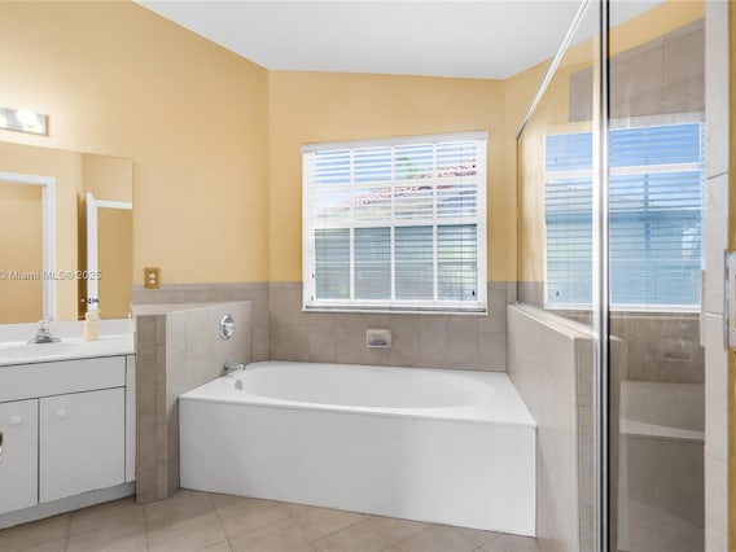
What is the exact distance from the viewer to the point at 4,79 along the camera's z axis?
7.00ft

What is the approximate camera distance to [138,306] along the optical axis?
99.5 inches

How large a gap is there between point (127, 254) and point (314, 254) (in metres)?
1.20

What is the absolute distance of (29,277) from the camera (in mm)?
2165

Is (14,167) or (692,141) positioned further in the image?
(14,167)

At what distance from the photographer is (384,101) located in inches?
118

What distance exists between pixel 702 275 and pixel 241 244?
8.79ft

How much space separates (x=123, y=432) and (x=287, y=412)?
2.68 ft

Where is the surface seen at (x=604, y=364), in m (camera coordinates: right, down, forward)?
(0.66, 0.25, 1.25)

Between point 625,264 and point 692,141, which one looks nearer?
point 692,141

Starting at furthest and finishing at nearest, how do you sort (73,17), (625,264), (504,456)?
(73,17), (504,456), (625,264)

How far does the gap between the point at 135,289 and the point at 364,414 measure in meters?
1.58

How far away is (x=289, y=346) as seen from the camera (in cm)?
311

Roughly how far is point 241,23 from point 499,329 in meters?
2.47

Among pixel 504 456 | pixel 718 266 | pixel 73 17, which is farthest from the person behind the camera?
pixel 73 17

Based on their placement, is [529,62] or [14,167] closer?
[14,167]

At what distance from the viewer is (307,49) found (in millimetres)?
2779

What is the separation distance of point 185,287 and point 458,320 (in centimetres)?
178

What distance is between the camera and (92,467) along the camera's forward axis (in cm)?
202

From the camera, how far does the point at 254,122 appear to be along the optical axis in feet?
10.1

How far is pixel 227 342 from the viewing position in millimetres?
2716

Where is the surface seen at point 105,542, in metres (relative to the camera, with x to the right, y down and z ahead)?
(-1.11, 1.12, 1.78)

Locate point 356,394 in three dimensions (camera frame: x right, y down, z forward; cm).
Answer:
(-8, 79, 290)
